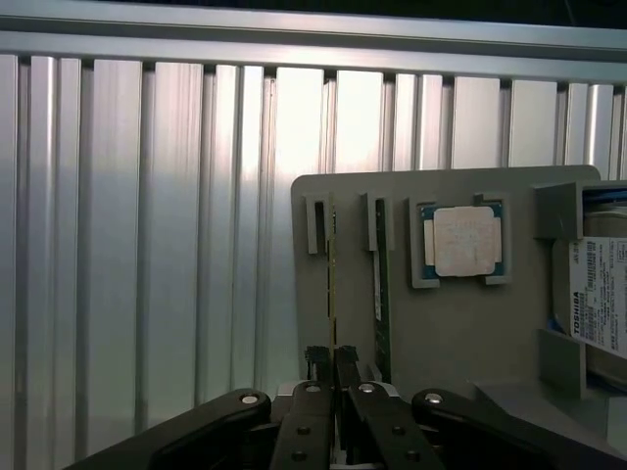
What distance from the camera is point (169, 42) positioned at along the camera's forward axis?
0.25 meters

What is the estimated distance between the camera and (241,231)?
255mm

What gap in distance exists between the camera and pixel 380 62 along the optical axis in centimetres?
25.5

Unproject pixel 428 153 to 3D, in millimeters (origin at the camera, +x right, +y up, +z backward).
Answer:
(78, 58, -257)

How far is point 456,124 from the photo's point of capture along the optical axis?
25.8 centimetres

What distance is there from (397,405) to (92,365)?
234mm

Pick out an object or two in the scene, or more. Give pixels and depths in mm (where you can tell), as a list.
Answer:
- ram (332, 263)
- grey holder (470, 338): 251 mm
- twin stick (381, 295): 234 mm
- CPU (468, 241): 237 mm

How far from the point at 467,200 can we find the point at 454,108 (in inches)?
2.52

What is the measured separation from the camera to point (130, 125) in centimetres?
25.3

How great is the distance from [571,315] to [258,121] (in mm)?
228

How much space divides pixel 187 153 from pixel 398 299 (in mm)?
168

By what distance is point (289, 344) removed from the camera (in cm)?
25.6

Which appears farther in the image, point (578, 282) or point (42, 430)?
point (42, 430)

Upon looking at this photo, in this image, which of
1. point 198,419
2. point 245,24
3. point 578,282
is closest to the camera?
point 198,419

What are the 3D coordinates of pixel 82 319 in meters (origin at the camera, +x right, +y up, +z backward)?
(-0.153, -0.053, -0.254)

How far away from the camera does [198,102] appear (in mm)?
253

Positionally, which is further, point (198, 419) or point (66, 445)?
point (66, 445)

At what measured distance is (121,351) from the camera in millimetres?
255
